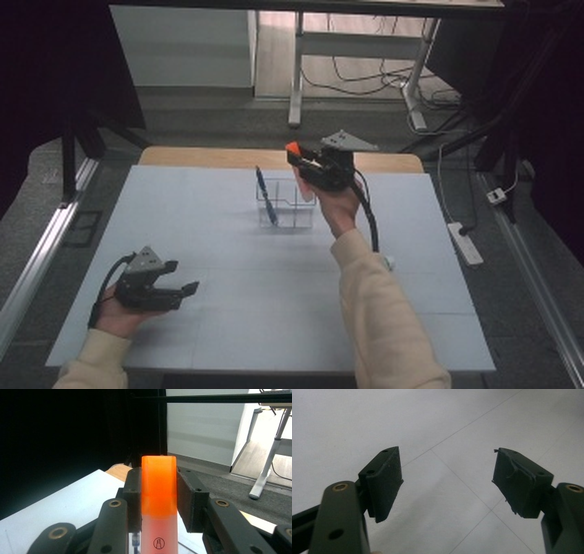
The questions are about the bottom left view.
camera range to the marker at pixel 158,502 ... 8.1 centimeters
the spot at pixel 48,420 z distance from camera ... 94.4 centimeters
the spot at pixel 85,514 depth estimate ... 37.3 centimeters
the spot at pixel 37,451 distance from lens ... 93.1 centimeters
